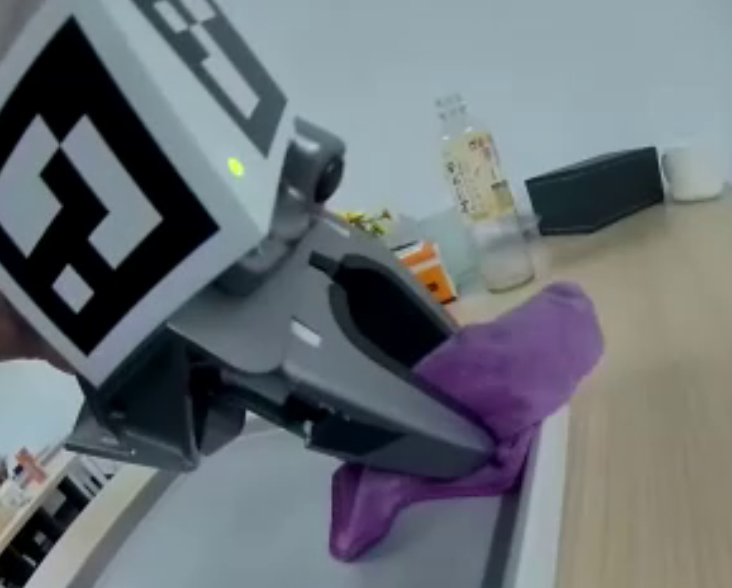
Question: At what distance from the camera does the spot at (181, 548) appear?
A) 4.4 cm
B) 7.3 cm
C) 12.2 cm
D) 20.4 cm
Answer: D

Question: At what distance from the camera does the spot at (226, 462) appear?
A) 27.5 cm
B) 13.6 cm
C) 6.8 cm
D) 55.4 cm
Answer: A

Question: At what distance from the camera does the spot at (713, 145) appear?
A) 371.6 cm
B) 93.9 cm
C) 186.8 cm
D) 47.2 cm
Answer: D

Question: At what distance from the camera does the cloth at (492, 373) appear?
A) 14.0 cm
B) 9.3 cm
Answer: A

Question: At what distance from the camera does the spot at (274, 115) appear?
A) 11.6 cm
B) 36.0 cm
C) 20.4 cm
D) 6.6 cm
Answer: A

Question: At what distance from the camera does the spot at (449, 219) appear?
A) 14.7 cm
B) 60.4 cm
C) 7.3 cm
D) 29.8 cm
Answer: B

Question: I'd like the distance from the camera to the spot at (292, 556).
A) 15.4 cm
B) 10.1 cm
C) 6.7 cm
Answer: A

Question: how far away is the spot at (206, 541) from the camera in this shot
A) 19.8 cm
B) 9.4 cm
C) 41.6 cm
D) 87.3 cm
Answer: A

